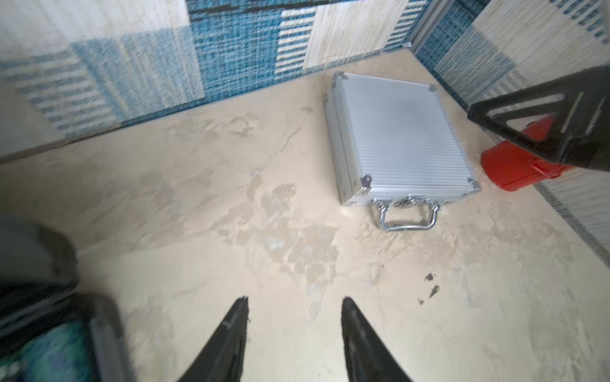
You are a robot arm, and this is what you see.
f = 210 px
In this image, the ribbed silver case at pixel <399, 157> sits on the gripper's right.
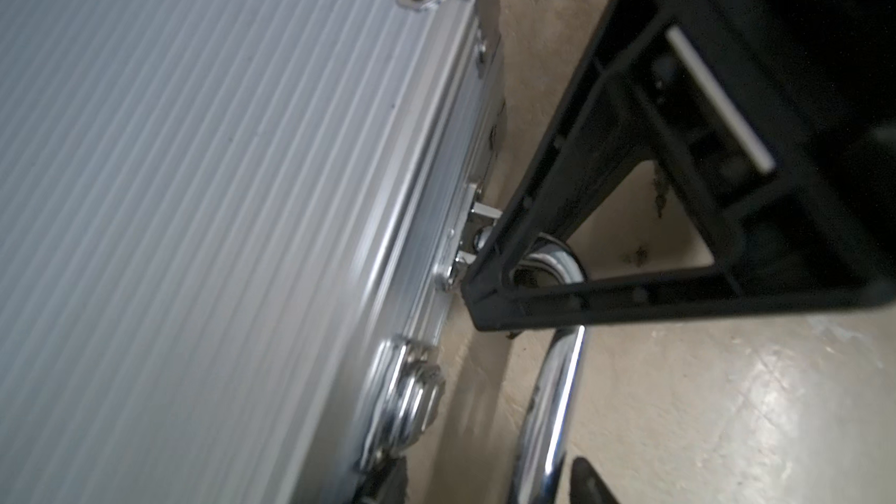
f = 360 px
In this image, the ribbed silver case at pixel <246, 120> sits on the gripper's left.
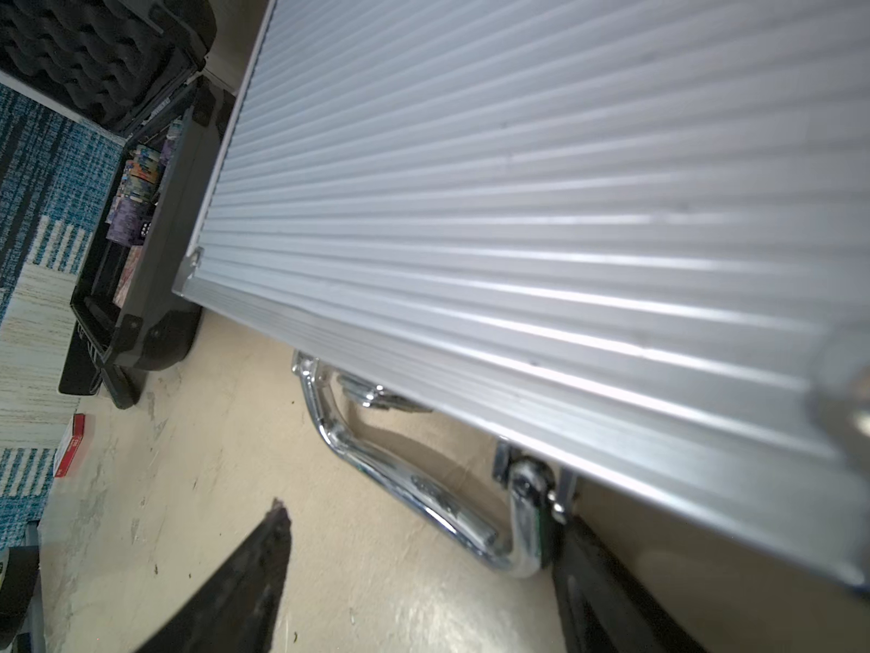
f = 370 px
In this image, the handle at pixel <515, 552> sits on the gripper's right.
